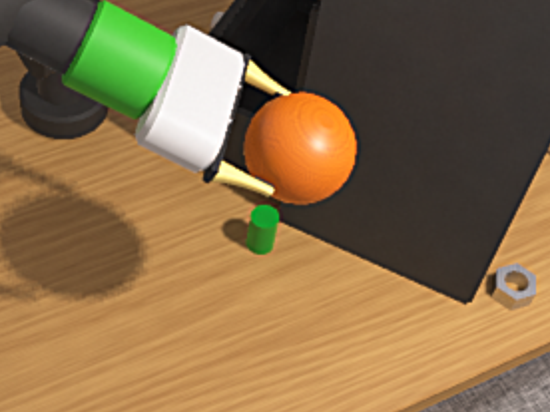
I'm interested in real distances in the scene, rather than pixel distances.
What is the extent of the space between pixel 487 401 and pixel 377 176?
0.993 meters

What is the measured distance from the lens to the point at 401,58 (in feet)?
2.821

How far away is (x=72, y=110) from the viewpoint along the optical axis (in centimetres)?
109.8

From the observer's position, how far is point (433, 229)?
0.990 metres

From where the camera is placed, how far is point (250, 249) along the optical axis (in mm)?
1056

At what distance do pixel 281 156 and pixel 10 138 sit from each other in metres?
0.451

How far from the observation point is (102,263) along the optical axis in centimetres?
102.7

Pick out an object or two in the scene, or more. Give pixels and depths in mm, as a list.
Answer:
- nut [519,279]: 1063 mm
- cylinder [262,229]: 1023 mm

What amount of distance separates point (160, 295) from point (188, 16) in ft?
1.294

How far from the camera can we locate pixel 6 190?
1.068 metres

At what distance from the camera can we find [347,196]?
1009 mm

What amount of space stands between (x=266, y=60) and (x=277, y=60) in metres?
0.014

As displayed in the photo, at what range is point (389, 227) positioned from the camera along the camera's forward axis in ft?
3.331

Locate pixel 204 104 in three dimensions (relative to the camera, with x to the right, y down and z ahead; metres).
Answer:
(-0.051, -0.073, 0.754)

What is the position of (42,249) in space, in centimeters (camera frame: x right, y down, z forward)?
(-22.9, 4.3, 102.9)
